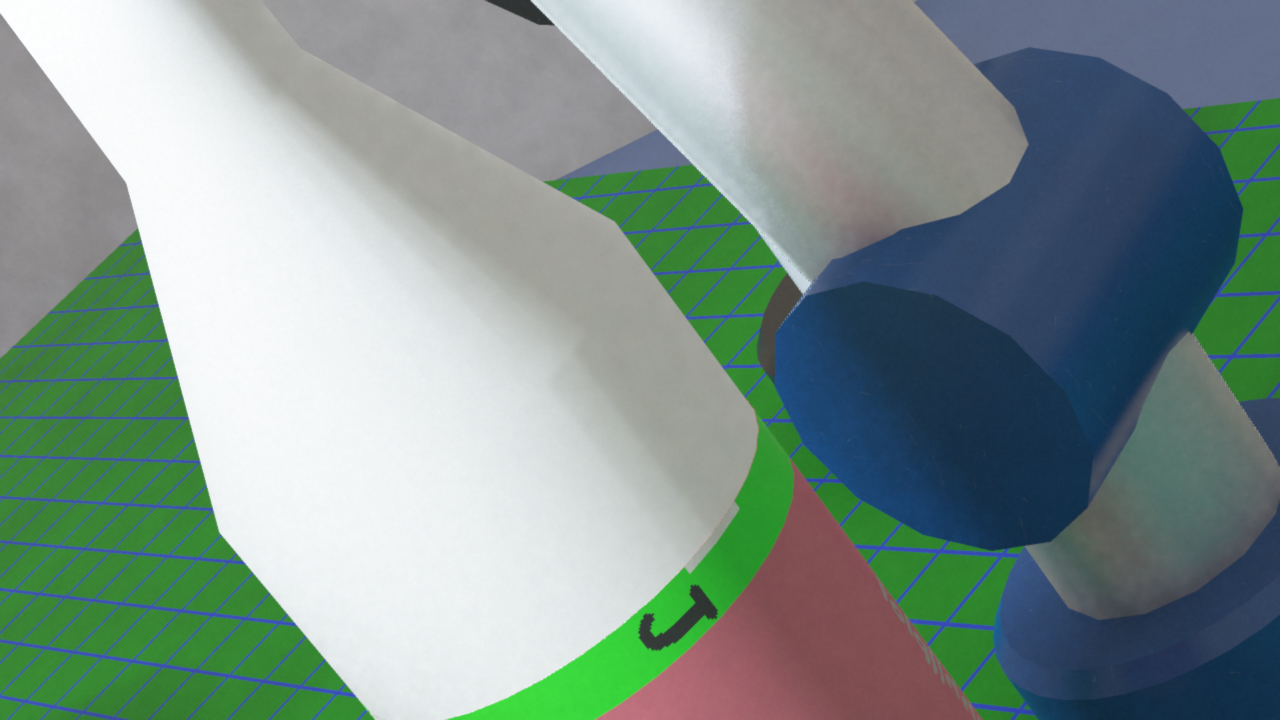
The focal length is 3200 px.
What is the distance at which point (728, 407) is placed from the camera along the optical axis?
48.0cm

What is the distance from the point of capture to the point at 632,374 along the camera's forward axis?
1.517 ft

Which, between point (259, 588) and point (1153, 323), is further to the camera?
point (259, 588)

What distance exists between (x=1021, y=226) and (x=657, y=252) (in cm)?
44.8

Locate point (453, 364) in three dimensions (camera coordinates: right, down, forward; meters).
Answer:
(-0.026, 0.001, 0.450)

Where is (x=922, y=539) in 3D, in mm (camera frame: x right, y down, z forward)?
(67, 43, 761)

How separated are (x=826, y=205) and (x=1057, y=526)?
7.3cm

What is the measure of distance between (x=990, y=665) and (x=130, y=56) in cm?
31.1

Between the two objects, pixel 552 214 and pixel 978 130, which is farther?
pixel 978 130

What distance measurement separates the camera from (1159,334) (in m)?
0.585

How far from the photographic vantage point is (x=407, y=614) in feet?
1.512

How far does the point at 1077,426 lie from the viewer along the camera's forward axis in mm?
564

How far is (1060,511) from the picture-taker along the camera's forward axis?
1.911 ft

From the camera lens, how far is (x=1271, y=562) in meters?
0.596

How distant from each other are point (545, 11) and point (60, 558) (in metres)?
0.587

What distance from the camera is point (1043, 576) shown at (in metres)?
0.641

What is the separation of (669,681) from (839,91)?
144 millimetres

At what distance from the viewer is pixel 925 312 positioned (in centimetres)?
56.5

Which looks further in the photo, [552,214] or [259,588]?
[259,588]

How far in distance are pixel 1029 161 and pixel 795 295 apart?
24.9 cm

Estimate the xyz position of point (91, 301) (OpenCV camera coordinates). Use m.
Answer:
(-0.235, -0.025, 1.371)

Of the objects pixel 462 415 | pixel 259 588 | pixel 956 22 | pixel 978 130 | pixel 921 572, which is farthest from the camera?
pixel 956 22

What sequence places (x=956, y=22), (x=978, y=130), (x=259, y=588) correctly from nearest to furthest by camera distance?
(x=978, y=130), (x=259, y=588), (x=956, y=22)
